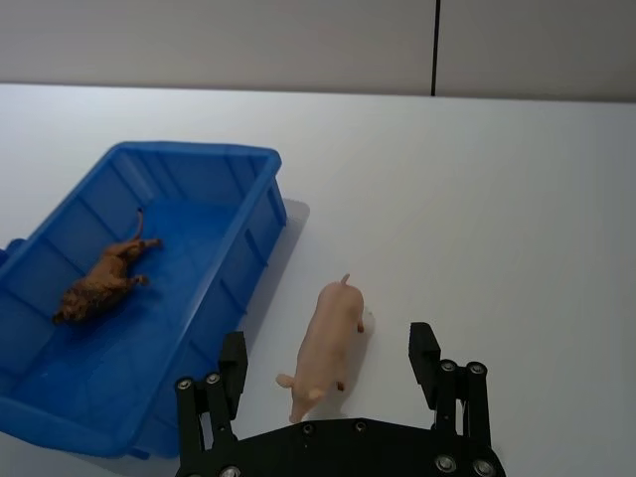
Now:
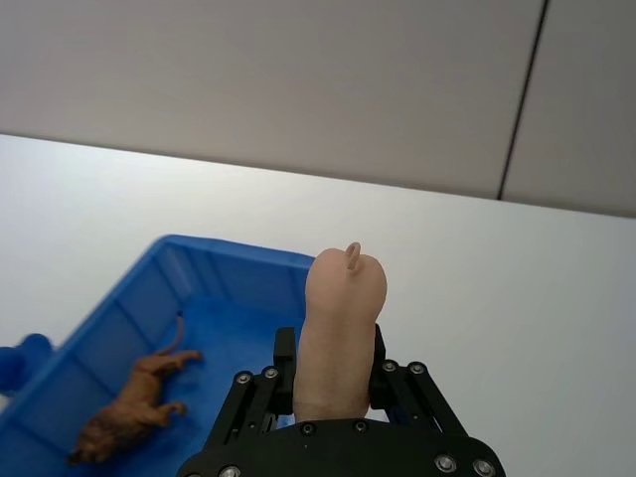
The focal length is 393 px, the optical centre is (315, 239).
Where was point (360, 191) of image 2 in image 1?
[306, 100]
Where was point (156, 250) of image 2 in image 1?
[111, 155]
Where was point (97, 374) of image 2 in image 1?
[70, 257]
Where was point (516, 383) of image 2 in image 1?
[423, 240]
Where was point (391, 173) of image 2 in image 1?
[333, 80]
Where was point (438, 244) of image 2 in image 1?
[372, 139]
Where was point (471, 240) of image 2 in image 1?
[401, 133]
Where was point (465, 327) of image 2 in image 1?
[387, 202]
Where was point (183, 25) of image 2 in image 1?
out of view
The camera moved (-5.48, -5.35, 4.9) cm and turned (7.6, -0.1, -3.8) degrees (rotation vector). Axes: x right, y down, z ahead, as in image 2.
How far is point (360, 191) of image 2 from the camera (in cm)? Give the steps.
Match in image 1: (306, 100)
Lens distortion: small
With the camera's turn undone = (306, 100) rotated by (-7.6, 0.1, 3.8) degrees = (314, 156)
Shift in x = 314 - 360 = -46 px
Pixels from centre = 314 - 315 = -1 px
Depth = (focal length * move right - pixels from centre * move ahead) / shift = (393 * (-5.48) - (-1) * 4.9) / (-46) = (-2153.64 - (-4.9)) / (-46) = -2148.74 / (-46) = 46.7 cm
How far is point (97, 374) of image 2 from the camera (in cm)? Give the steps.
Match in image 1: (70, 257)
Lens distortion: small
With the camera's turn undone = (70, 257) rotated by (-7.6, 0.1, 3.8) degrees = (66, 293)
Shift in y = 293 - 374 = -81 px
Pixels from centre = 293 - 239 = 54 px
Depth = (focal length * move down - pixels from centre * move ahead) / shift = (393 * (-5.35) - 54 * 4.9) / (-81) = (-2102.55 - 264.6) / (-81) = -2367.15 / (-81) = 29.2 cm
